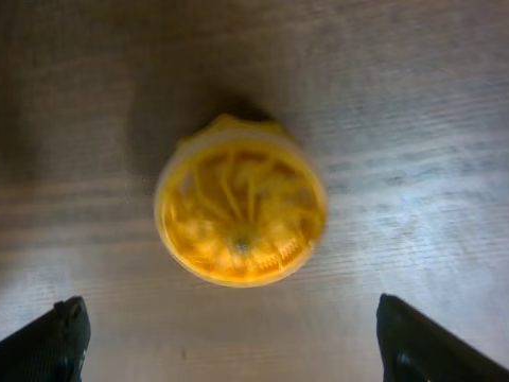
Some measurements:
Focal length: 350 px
Aligning with the yellow round toy. Lateral correction? Vertical correction? Reply in plain English. In the wrist camera view, aligning the jaws with the yellow round toy takes a move of 0.5 cm to the right and 2.8 cm up.
Ignoring left-right and up-down, how far ahead of the fingers along the gripper's axis is the yellow round toy? Reply in plain English. The remaining forward travel before the fingers are even with the yellow round toy is 1.5 cm.
